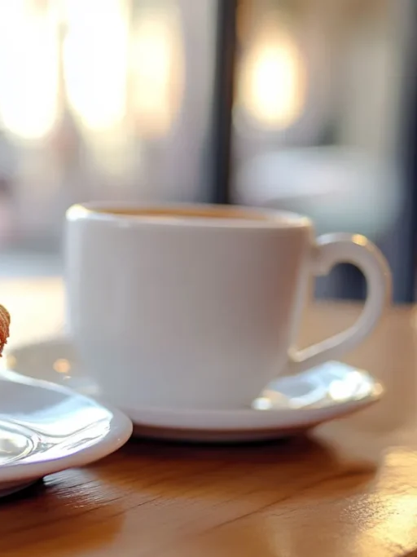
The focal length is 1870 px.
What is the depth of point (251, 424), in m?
0.58
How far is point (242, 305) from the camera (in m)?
0.58
